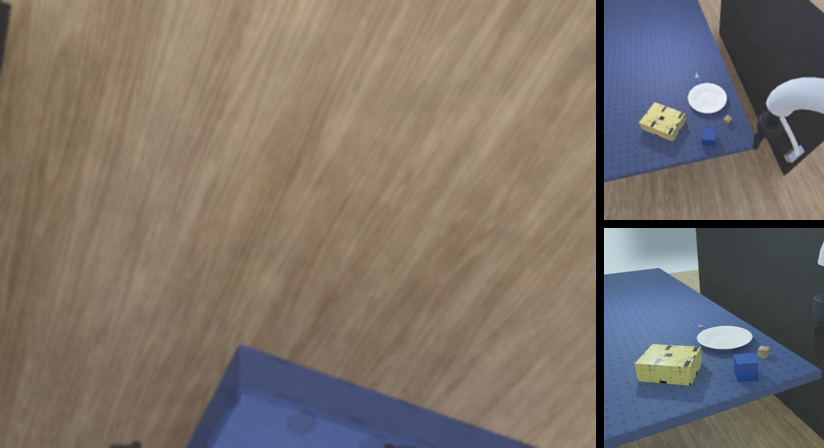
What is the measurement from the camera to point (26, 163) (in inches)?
29.10

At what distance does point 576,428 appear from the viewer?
3.592 feet

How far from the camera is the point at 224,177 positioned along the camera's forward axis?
0.791 meters

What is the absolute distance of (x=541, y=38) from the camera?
78.5 centimetres

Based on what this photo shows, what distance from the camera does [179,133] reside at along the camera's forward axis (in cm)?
75.8

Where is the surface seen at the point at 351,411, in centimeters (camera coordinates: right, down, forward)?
(2.0, 7.5, 18.1)

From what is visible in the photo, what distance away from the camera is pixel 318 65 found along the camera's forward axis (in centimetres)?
75.4

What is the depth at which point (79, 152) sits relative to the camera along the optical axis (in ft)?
2.445

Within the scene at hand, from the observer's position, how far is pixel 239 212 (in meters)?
0.816

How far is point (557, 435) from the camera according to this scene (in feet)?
3.601
